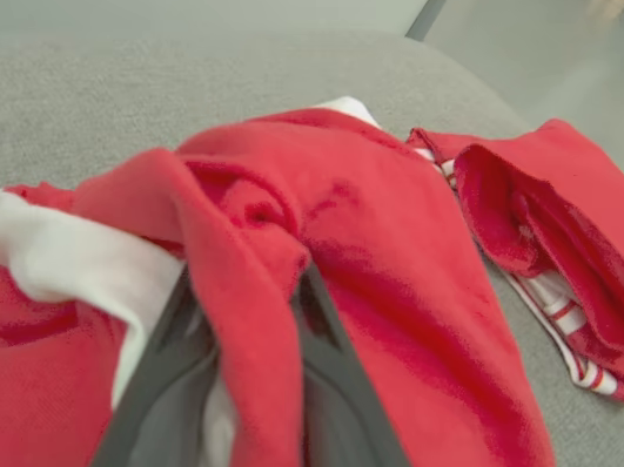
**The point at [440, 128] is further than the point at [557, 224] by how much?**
9.9 centimetres

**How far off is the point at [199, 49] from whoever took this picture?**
37.3 centimetres

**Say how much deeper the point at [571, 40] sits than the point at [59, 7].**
145.5 centimetres

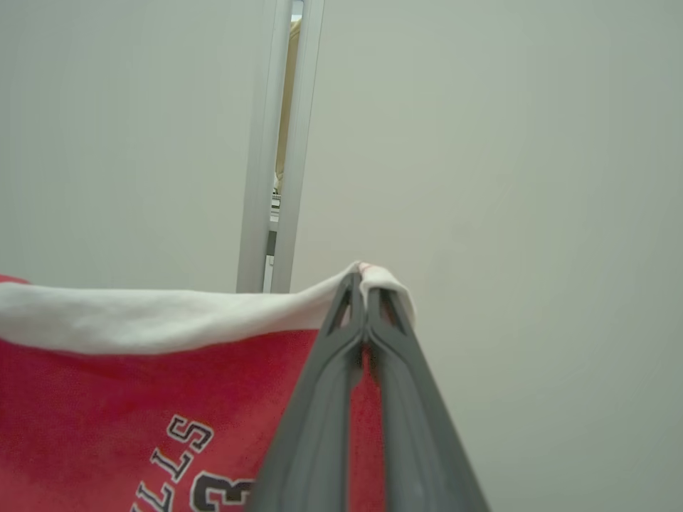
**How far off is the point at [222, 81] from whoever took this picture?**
53.2 centimetres

